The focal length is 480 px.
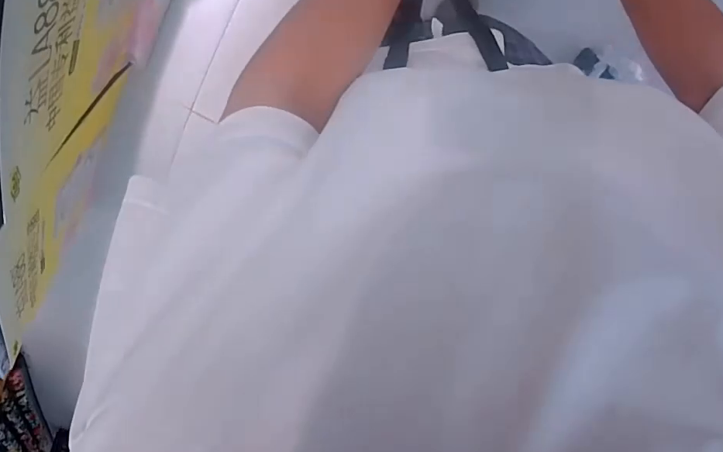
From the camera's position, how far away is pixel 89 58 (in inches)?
41.01

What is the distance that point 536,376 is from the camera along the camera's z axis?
6.71 inches

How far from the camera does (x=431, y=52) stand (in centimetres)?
50.1

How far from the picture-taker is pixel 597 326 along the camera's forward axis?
0.599ft

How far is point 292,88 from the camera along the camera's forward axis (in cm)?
30.4

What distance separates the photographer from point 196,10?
1322mm

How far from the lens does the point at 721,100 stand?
9.80 inches

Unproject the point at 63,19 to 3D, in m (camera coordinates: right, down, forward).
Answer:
(-0.619, -0.362, 0.765)

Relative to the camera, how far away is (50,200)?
1228 mm

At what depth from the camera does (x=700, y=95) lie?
11.14 inches
